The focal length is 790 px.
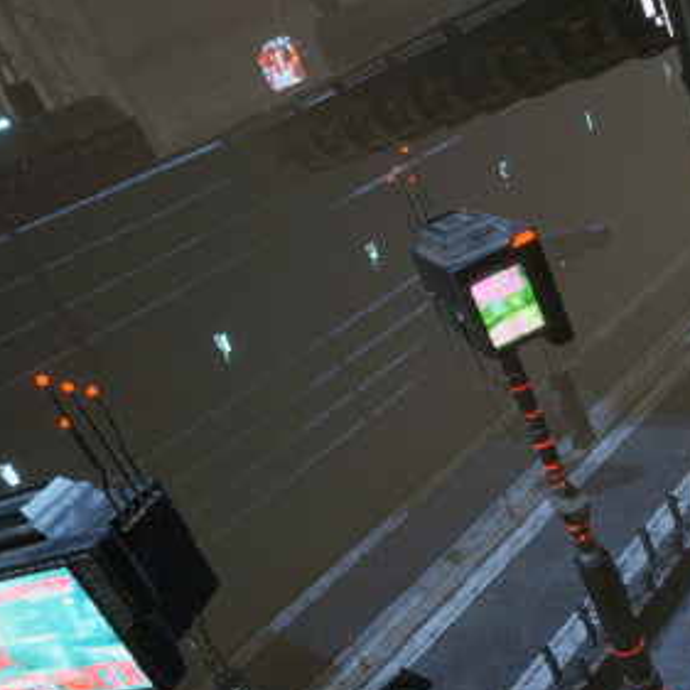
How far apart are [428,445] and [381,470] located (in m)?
2.00

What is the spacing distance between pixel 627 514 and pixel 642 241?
55.5ft

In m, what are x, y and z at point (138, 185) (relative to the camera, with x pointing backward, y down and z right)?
(-20.44, -3.85, -4.89)

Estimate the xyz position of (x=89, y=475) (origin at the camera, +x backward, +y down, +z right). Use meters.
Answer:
(-19.73, 3.20, -5.99)

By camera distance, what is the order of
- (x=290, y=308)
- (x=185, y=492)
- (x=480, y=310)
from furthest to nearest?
(x=290, y=308)
(x=185, y=492)
(x=480, y=310)

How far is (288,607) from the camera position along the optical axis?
22.2 meters

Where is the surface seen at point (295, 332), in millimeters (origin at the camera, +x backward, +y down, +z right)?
(-22951, -285, -1255)

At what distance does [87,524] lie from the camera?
6905 millimetres

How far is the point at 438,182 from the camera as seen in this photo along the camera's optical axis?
85.4 ft

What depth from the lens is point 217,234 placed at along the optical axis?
21.5 meters

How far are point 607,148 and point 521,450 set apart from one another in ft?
45.5

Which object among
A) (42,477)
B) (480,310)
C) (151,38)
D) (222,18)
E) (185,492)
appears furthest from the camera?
(222,18)

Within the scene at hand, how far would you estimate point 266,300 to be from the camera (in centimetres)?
2246

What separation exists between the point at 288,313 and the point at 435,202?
267 inches

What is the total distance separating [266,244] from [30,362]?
6.77 m

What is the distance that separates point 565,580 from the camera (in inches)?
691

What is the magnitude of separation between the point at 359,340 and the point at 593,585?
43.2 ft

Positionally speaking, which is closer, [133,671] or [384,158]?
[133,671]

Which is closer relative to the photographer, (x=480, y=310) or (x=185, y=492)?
(x=480, y=310)

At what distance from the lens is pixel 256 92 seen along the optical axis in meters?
34.8

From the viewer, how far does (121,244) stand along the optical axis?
20.2 metres

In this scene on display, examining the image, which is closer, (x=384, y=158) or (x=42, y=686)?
(x=42, y=686)

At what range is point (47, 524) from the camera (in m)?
6.85
